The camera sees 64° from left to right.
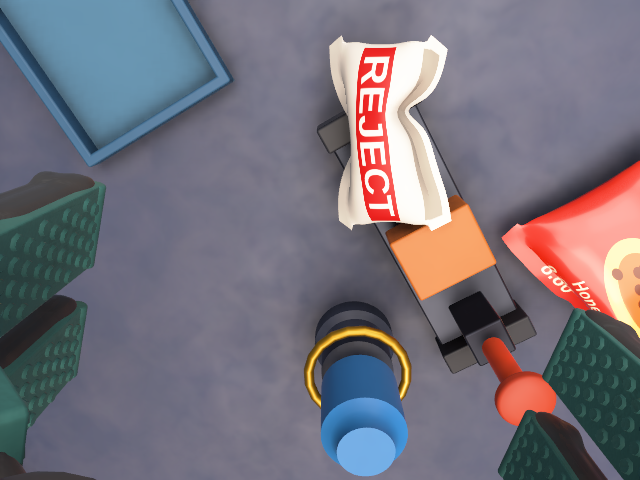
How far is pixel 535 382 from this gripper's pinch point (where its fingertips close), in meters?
0.227

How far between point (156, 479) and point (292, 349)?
0.199 metres

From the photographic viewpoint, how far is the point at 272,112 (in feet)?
1.309

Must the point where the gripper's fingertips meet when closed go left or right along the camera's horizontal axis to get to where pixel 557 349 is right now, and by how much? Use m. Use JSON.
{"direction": "right", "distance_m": 0.058}

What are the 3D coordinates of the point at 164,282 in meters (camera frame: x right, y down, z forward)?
(-0.134, 0.037, 0.443)

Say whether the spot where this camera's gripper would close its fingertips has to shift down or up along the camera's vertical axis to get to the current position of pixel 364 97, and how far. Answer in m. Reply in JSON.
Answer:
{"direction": "up", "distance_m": 0.115}

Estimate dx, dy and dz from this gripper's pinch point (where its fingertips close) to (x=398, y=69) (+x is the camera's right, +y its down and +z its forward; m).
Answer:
(0.048, -0.130, 0.191)

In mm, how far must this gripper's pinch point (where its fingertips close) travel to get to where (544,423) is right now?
59

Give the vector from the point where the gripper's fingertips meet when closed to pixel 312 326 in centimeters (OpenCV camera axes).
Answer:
(-0.7, 5.2, 32.7)

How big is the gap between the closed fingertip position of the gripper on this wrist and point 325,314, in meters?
0.322

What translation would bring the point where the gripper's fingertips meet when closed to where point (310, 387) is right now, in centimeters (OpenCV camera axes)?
(-0.8, 8.9, 27.0)

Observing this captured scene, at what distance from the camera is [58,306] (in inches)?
4.54

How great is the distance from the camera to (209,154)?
40.9cm

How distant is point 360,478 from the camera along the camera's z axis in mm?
503

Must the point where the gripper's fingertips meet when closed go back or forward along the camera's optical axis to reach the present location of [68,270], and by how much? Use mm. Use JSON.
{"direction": "back", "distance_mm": 21}

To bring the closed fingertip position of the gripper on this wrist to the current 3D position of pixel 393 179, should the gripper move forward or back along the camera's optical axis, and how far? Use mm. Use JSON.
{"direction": "forward", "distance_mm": 208}

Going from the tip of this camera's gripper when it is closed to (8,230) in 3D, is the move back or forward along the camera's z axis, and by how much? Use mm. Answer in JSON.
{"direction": "back", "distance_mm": 47}

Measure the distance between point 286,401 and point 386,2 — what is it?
1.142 ft

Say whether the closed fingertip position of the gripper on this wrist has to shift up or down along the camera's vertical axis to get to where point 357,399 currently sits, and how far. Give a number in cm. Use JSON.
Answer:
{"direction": "down", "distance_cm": 7.5}

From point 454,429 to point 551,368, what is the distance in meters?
0.394
